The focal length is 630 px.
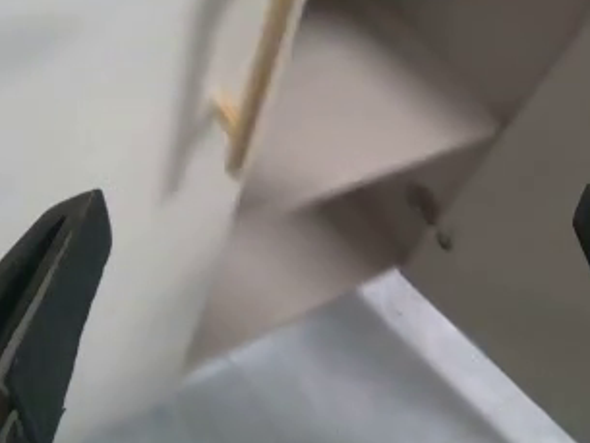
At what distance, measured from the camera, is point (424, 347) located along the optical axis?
3.049 ft

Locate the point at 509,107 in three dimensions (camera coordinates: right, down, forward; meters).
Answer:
(0.245, -0.130, 0.722)

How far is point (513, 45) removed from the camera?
0.691 meters

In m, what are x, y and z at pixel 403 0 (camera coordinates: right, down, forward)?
(0.135, -0.274, 0.790)

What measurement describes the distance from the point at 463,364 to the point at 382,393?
5.99 inches

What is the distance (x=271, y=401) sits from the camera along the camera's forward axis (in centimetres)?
80.8

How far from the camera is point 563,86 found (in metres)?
0.657

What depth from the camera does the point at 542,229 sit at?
739 mm

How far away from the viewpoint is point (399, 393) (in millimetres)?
879

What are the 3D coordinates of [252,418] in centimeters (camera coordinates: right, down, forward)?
(-5.3, 24.8, 78.9)

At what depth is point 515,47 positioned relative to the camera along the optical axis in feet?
2.259

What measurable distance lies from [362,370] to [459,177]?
0.295 metres

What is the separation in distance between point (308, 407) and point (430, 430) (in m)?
0.186

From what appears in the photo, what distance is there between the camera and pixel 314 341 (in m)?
0.869

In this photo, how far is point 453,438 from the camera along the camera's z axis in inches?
34.59
